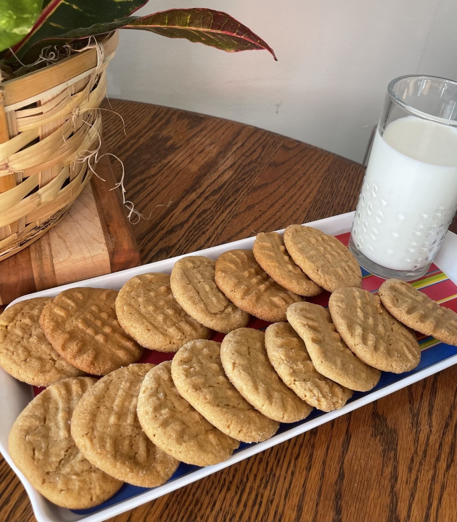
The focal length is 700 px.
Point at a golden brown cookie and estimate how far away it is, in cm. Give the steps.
Position in the image: (58, 449)
Edges: (40, 393), (77, 508)
Size in pixels = sqrt((77 - 40)^2 + (508 - 393)^2) = 121 px
True size: about 6.9 cm
Depth = focal length * true size / size in pixels = 700 * 6.9 / 121 = 39.9 cm
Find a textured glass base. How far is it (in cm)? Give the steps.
Position in the image: (383, 269)
Edges: (350, 251), (422, 275)
Size in pixels = sqrt((422 - 350)^2 + (275 - 251)^2) = 76 px
True size: about 6.0 cm
Depth = focal length * true size / size in pixels = 700 * 6.0 / 76 = 55.3 cm
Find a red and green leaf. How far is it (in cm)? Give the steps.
Position in the image: (178, 27)
Edges: (40, 41), (267, 44)
Size in pixels = sqrt((267 - 40)^2 + (44 - 41)^2) = 227 px
True size: about 15.6 cm
Depth = focal length * true size / size in pixels = 700 * 15.6 / 227 = 48.1 cm
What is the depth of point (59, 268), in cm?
50.8
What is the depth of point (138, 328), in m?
0.46
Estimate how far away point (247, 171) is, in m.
0.66
